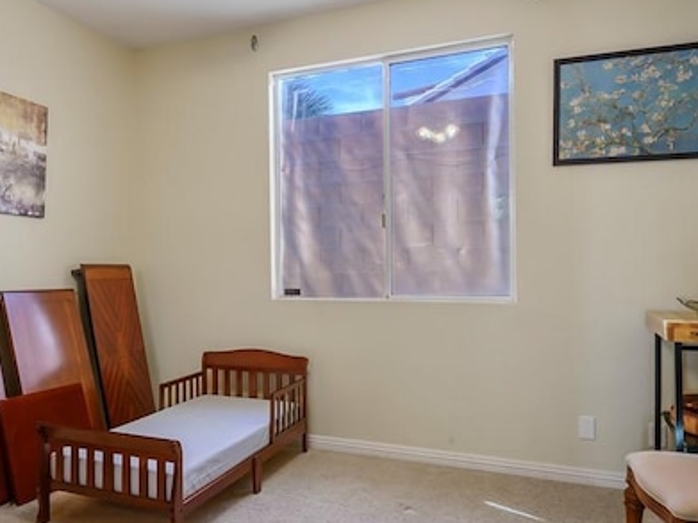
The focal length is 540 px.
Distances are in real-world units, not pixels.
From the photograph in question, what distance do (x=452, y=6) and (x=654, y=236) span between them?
1.66m

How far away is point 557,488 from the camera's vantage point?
2883 mm

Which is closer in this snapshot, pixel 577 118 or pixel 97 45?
pixel 577 118

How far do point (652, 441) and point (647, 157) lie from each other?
1.42m

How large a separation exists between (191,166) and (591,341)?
271 centimetres

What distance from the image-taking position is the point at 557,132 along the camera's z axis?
9.82ft

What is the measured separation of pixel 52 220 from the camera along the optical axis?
3.17 m

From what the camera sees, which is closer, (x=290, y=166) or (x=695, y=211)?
(x=695, y=211)

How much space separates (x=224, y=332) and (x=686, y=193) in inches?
108

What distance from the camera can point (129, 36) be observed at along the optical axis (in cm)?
362

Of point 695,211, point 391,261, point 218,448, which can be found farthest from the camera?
point 391,261

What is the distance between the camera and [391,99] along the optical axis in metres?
3.38

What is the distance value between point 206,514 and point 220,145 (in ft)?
7.64

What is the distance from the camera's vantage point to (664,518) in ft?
5.80

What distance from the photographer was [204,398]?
3.18 meters

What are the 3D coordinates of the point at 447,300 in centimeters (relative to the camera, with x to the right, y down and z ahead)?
(55, 23, 321)

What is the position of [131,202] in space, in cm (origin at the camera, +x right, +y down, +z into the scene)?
(-162, -44, 382)

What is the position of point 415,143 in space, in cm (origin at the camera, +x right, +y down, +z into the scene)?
(38, -71, 333)

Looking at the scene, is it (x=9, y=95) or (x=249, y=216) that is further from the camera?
(x=249, y=216)

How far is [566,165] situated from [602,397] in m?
1.23

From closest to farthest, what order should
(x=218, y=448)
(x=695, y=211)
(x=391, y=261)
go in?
(x=218, y=448), (x=695, y=211), (x=391, y=261)

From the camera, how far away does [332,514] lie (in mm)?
2475

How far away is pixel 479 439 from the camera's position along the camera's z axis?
3.12 meters
